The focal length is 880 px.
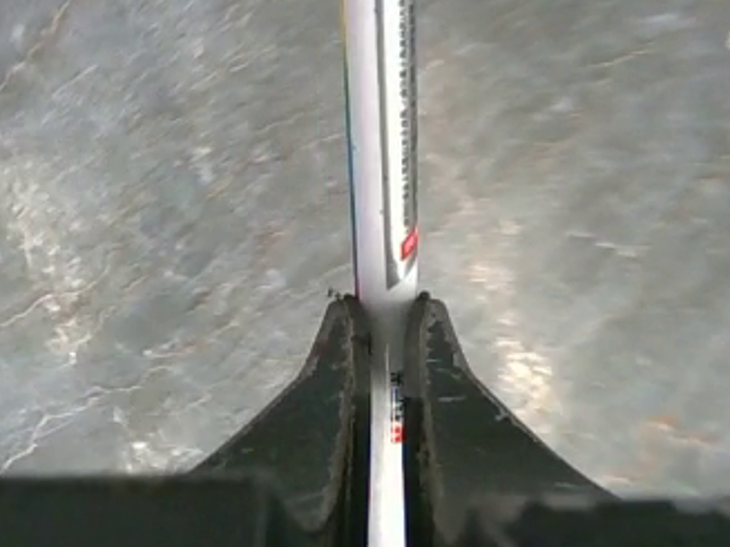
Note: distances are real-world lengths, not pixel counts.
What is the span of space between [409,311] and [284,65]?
0.127 meters

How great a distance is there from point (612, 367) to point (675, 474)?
0.047 m

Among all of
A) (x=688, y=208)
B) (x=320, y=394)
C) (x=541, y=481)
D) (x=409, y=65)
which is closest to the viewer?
(x=541, y=481)

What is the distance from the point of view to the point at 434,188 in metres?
0.262

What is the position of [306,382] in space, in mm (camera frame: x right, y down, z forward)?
(-7, 13, 110)

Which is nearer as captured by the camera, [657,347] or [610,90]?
[610,90]

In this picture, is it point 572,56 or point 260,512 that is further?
point 572,56

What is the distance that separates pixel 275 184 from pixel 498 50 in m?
0.078

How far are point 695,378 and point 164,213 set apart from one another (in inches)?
7.16

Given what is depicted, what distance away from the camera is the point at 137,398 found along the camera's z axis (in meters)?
0.259

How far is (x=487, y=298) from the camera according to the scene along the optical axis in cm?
27.3

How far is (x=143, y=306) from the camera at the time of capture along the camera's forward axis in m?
0.254

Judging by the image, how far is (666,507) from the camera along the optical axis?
34 mm

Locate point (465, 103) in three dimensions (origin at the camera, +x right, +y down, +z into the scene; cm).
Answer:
(3.0, -5.1, 25.9)

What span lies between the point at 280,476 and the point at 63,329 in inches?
7.29

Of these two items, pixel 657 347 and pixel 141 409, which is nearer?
pixel 141 409

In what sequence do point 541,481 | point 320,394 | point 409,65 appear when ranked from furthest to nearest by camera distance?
point 409,65, point 320,394, point 541,481

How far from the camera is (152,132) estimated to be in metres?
0.244

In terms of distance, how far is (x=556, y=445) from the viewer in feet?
0.947

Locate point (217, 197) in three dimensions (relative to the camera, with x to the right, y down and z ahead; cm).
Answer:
(-4.2, -2.2, 25.1)

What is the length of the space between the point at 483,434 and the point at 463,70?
7.18 inches

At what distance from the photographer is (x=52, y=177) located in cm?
24.1

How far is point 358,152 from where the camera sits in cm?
13.3
